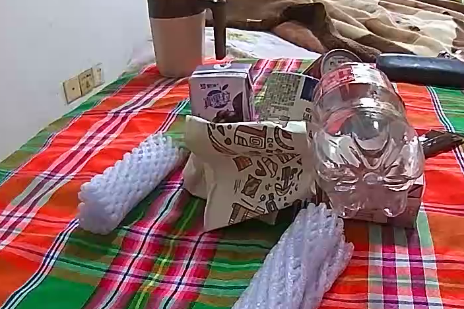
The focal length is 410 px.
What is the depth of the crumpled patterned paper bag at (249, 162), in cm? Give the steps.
Real size ≈ 6.4 cm
Opposite edges: (247, 221), (251, 121)
Apparent size = sqrt((251 - 247)^2 + (221 - 121)^2) = 100 px
Depth = focal length * real size / apparent size = 410 * 6.4 / 100 = 26.2 cm
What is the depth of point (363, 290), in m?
0.22
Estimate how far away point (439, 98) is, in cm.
47.0
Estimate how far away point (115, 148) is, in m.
0.36
